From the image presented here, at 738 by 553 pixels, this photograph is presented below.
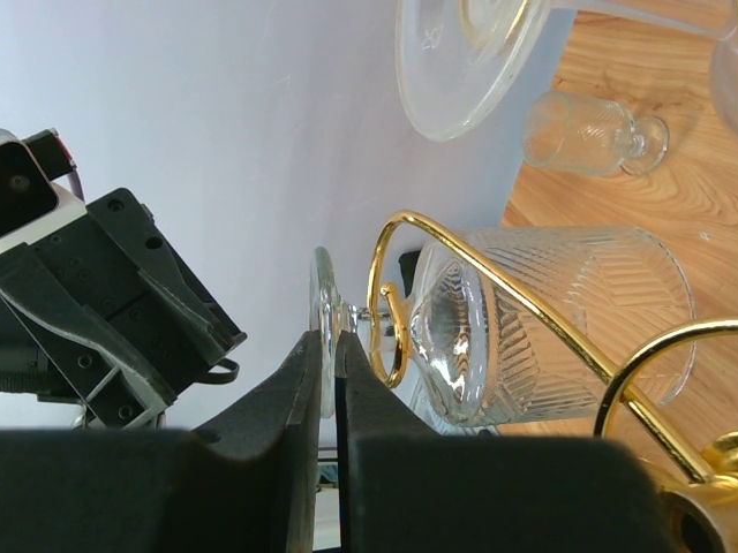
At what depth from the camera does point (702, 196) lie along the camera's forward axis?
42.0 cm

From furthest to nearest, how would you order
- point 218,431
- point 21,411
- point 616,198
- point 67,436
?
point 21,411
point 616,198
point 218,431
point 67,436

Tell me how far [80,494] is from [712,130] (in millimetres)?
506

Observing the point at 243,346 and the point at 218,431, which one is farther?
the point at 243,346

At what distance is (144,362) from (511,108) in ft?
2.07

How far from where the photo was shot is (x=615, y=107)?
0.44 meters

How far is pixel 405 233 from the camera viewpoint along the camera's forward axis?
0.75 meters

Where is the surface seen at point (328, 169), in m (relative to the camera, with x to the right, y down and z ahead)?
(-0.056, -0.145, 0.672)

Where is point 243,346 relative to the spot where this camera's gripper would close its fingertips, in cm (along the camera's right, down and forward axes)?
(-19.2, 9.4, 64.8)

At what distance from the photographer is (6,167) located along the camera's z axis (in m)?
0.23

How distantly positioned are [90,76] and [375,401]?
61.1 cm

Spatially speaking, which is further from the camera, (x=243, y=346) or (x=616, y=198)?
(x=243, y=346)

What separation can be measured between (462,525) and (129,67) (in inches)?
25.32

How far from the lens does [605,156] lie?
460mm

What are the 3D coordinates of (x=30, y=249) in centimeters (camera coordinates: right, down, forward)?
(-15.6, -1.2, 22.1)

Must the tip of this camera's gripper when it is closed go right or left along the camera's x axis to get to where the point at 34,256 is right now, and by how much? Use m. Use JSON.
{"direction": "left", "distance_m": 0.142}

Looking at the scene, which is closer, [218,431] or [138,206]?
[218,431]

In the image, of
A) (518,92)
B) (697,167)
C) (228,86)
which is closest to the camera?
(697,167)

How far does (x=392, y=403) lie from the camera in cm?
8.8

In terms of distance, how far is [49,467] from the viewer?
1.22 inches

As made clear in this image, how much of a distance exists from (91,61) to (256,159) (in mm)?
213

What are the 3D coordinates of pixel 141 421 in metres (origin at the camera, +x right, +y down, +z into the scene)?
(-0.093, 0.059, 0.199)

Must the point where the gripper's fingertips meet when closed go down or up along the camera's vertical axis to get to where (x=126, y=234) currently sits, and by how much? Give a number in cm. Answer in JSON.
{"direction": "up", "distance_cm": 3.9}

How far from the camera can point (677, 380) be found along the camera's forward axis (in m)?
0.42

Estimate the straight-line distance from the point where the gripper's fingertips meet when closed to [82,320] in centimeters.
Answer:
11.8

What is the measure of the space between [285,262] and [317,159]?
16.3 centimetres

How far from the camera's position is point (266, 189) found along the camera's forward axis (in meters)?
0.67
